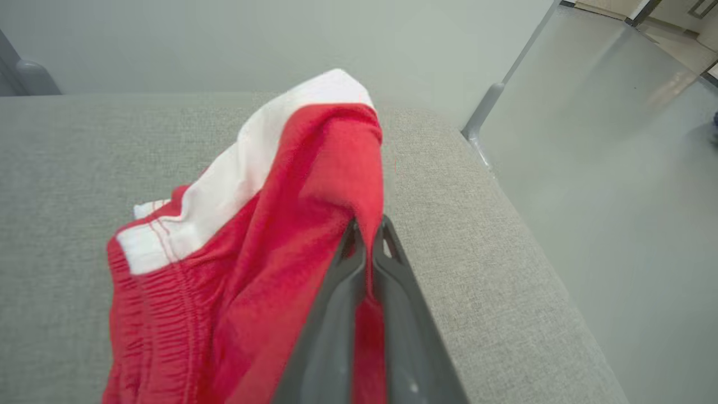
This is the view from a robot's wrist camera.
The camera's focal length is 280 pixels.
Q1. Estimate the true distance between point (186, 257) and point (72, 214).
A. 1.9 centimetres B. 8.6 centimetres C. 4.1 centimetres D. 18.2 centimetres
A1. B. 8.6 centimetres

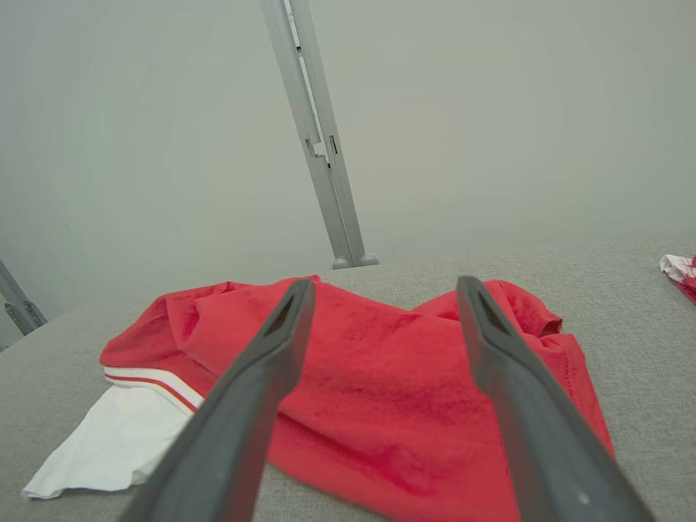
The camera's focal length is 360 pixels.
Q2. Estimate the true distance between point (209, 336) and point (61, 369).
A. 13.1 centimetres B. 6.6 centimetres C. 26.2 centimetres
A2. C. 26.2 centimetres

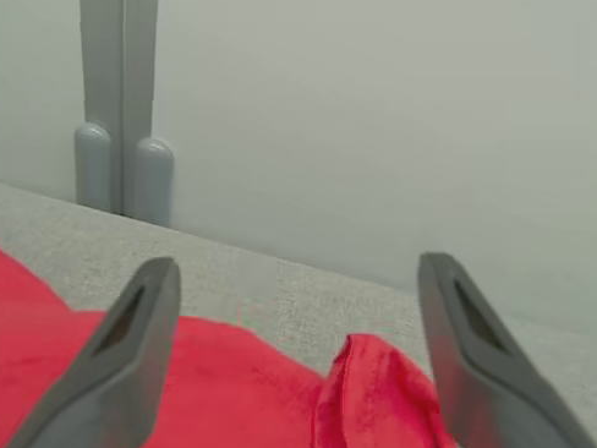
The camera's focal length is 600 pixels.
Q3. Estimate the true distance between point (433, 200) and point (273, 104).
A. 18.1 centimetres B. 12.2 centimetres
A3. A. 18.1 centimetres

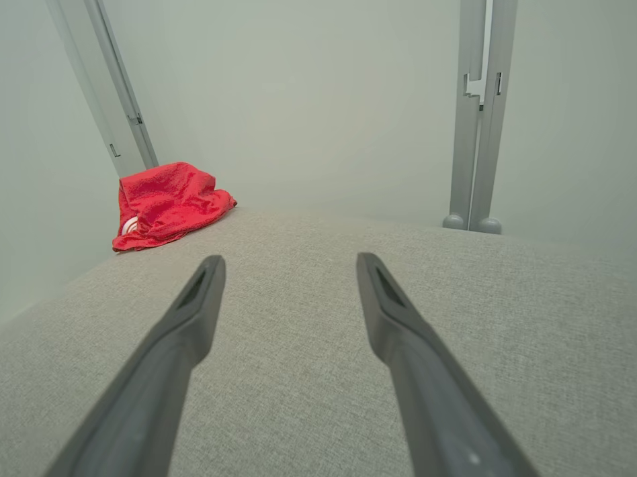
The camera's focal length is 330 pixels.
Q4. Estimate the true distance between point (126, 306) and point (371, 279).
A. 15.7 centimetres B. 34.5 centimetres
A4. B. 34.5 centimetres

